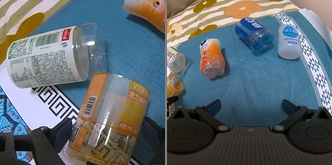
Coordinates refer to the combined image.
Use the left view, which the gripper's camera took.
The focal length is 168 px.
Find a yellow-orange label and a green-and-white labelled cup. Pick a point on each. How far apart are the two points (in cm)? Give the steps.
Yellow-orange label: pixel (110, 120), depth ~ 12.2 cm
Green-and-white labelled cup: pixel (50, 58), depth ~ 15.3 cm
Offset in the image plane ~ 7.7 cm
Depth offset = 15.3 - 12.2 = 3.1 cm
Total distance = sqrt(offset in the image plane**2 + depth offset**2) = sqrt(7.7**2 + 3.1**2) = 8.3 cm
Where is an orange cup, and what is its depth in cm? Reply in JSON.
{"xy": [162, 6], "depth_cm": 16.7}
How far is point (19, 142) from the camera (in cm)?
8.8
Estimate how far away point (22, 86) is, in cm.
17.8
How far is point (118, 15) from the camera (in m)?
0.234
